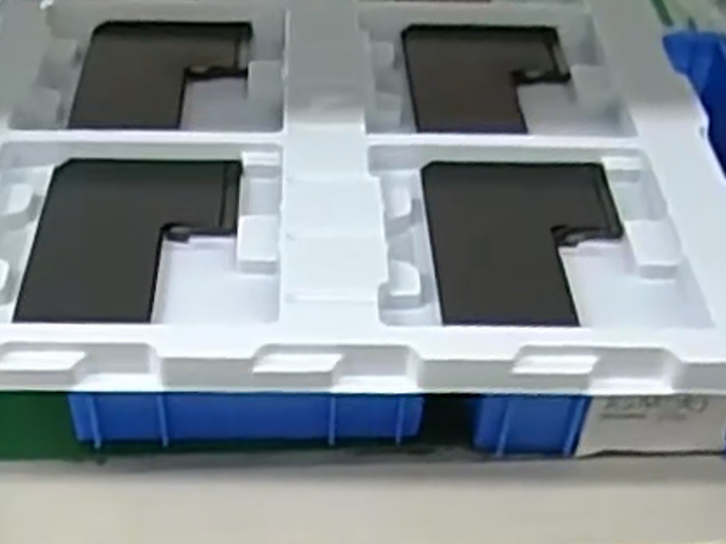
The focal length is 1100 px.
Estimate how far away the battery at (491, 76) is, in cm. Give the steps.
Edge pixels: (406, 76), (570, 76)
True span ≈ 6.6 cm
Apparent span = 570 - 406 = 164 px
Distance = focal length × true span / apparent span = 1100 × 6.6 / 164 = 44.3 cm
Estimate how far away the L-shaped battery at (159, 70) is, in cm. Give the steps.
Edge pixels: (80, 71), (243, 74)
True span ≈ 6.6 cm
Apparent span = √((243 - 80)² + (74 - 71)²) = 163 px
Distance = focal length × true span / apparent span = 1100 × 6.6 / 163 = 44.5 cm
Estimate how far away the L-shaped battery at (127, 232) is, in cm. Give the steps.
Edge pixels: (35, 232), (232, 232)
True span ≈ 6.5 cm
Apparent span = 232 - 35 = 197 px
Distance = focal length × true span / apparent span = 1100 × 6.5 / 197 = 36.3 cm
